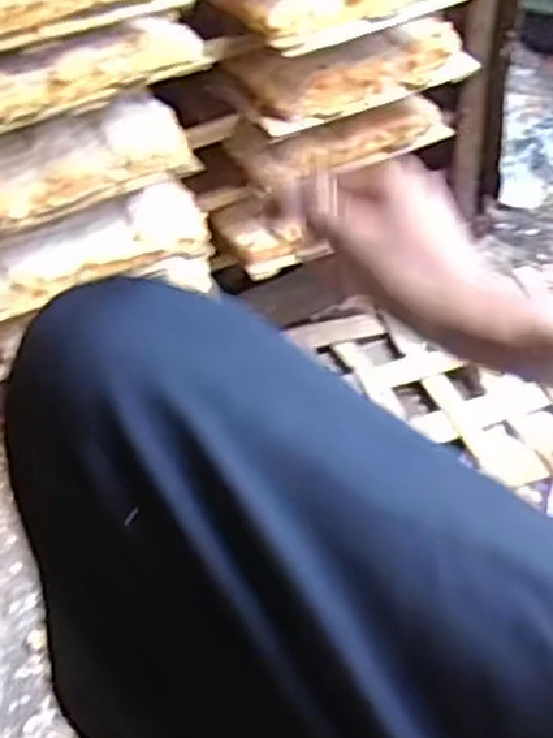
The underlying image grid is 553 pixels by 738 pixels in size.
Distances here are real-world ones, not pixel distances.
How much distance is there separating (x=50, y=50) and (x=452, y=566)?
495 mm

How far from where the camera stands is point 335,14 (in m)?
0.75

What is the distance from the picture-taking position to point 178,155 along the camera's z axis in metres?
0.76

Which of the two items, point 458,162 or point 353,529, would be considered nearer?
point 353,529

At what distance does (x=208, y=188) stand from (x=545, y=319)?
525 millimetres

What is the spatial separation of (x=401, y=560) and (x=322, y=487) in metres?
0.03

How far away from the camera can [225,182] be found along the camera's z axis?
33.78 inches

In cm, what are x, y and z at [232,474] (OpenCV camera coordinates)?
(-1.5, 3.4, 30.2)

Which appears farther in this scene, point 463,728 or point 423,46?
point 423,46

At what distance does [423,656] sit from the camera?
30.1 centimetres

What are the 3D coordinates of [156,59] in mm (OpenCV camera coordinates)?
(-92, -238, 686)

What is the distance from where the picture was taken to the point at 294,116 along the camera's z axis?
0.81 m

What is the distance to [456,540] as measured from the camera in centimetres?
30.6

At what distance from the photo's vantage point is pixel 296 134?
0.82 metres

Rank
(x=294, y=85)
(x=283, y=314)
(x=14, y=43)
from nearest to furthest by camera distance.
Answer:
(x=14, y=43) < (x=294, y=85) < (x=283, y=314)

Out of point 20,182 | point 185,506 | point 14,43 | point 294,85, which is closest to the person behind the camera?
point 185,506

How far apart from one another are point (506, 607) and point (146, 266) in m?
0.55

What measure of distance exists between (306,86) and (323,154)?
84 millimetres

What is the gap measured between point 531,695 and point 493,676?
1.3 centimetres

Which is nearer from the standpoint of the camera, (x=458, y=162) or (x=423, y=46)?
(x=423, y=46)

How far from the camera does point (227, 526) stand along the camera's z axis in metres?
0.30

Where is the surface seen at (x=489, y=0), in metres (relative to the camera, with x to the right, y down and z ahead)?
(0.198, -0.342, 0.835)

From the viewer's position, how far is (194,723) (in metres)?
0.32
